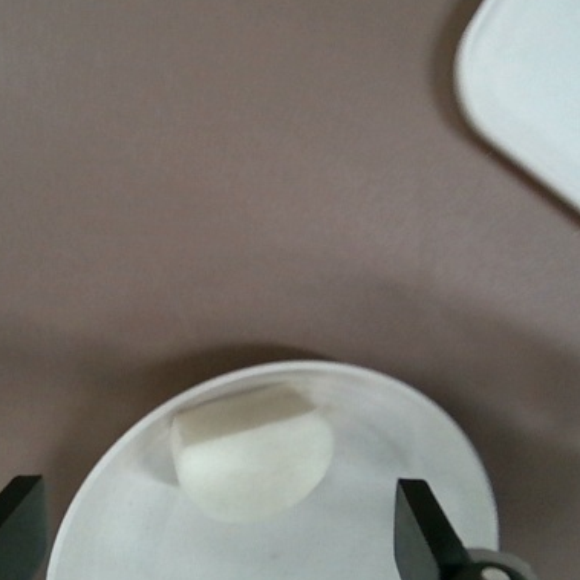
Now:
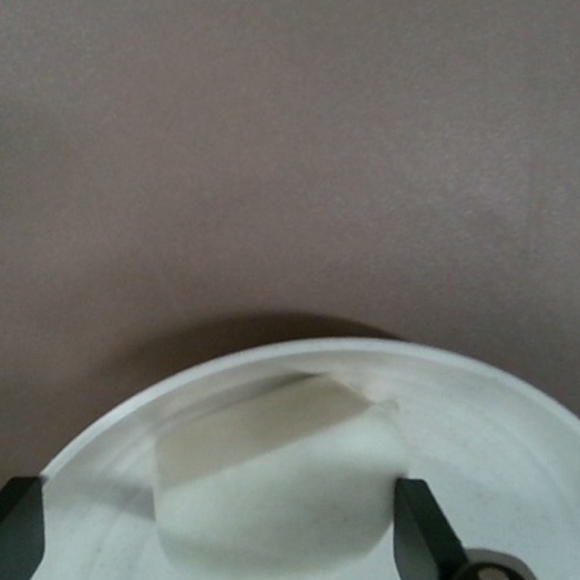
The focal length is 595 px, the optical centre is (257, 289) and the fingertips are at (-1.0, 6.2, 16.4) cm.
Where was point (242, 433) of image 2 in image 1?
[233, 416]
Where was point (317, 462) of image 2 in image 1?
[279, 438]
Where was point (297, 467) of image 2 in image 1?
[266, 440]
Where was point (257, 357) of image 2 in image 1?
[243, 370]
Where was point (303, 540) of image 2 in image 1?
[266, 484]
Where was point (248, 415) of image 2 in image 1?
[237, 405]
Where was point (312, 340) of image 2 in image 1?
[277, 362]
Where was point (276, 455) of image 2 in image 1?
[254, 432]
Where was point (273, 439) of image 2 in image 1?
[252, 422]
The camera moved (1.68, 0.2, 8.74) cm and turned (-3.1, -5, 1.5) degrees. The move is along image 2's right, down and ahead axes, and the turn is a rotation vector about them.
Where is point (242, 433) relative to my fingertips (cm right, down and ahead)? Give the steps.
In image 1: (233, 416)
Lens distortion: small
Corrected for the turn = (233, 416) rotated by (3.1, 5, -1.5) degrees = (288, 383)
Parallax in y = 383 - 433 = -50 px
Pixels from centre = 383 - 289 = 94 px
Depth = (focal length * move down - pixels from centre * move ahead) / parallax = (595 * 0.2 - 94 * 8.74) / (-50) = (119 - 821.56) / (-50) = -702.56 / (-50) = 14.1 cm
Right of the camera = (x - centre x) * depth / focal length = (242 - 257) * 14.1 / 595 = -0.4 cm
Down from the camera = (y - centre y) * depth / focal length = (433 - 289) * 14.1 / 595 = 3.4 cm
Offset = (right, down, depth) - fingertips = (-0.4, 3.4, 14.1) - (-1.0, 6.2, 16.4) = (0.6, -2.8, -2.3) cm
Is that point where the fingertips would close? no
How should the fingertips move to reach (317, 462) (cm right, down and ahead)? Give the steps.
In image 1: (279, 438)
Lens distortion: small
Corrected for the turn = (279, 438) rotated by (3.1, 5, -1.5) degrees = (334, 404)
Parallax in y = 404 - 462 = -58 px
Pixels from centre = 404 - 289 = 115 px
Depth = (focal length * move down - pixels from centre * move ahead) / parallax = (595 * 0.2 - 115 * 8.74) / (-58) = (119 - 1005.1) / (-58) = -886.1 / (-58) = 15.3 cm
Right of the camera = (x - centre x) * depth / focal length = (317 - 257) * 15.3 / 595 = 1.5 cm
Down from the camera = (y - centre y) * depth / focal length = (462 - 289) * 15.3 / 595 = 4.4 cm
Offset = (right, down, depth) - fingertips = (1.5, 4.4, 15.3) - (-1.0, 6.2, 16.4) = (2.5, -1.8, -1.1) cm
Is that point where the fingertips would close? maybe
